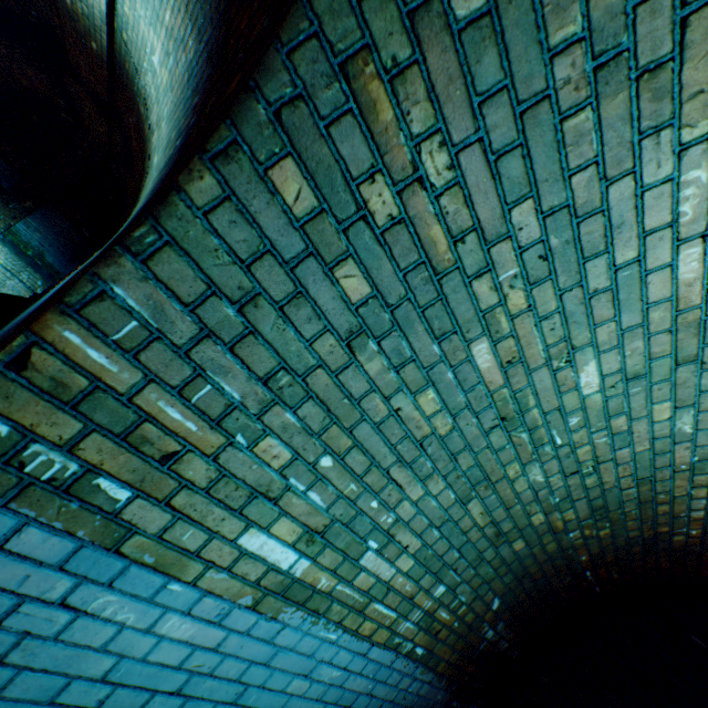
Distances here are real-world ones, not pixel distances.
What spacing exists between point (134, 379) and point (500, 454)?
161cm

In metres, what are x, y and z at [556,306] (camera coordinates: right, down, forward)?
(0.75, -0.17, 1.31)

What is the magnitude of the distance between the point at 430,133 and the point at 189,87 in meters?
2.41

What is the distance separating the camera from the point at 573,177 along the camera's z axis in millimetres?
1041

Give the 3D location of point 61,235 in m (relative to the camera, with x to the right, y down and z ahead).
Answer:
(-9.96, -4.05, 12.05)

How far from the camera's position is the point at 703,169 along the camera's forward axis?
1.02 m

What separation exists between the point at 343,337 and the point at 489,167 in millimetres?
655

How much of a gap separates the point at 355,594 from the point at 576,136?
1.99 m

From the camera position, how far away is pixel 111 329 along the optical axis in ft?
2.85

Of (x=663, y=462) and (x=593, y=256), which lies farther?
(x=663, y=462)

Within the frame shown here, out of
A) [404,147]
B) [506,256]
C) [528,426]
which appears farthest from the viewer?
[528,426]

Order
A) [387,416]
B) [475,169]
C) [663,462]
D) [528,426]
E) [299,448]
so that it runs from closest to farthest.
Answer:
[475,169], [299,448], [387,416], [528,426], [663,462]

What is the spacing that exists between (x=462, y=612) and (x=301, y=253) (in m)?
2.56

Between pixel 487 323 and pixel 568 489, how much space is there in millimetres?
1427

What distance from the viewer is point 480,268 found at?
1182 millimetres

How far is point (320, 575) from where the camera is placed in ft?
5.03

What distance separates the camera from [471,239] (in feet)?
3.67

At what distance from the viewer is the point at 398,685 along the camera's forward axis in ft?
7.22

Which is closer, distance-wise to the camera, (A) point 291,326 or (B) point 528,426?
(A) point 291,326

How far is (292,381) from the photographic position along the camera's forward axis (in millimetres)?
1152

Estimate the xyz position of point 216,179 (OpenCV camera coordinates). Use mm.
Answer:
(-331, -419, 851)

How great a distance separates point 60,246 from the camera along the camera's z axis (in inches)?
476

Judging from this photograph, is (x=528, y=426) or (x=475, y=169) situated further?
(x=528, y=426)
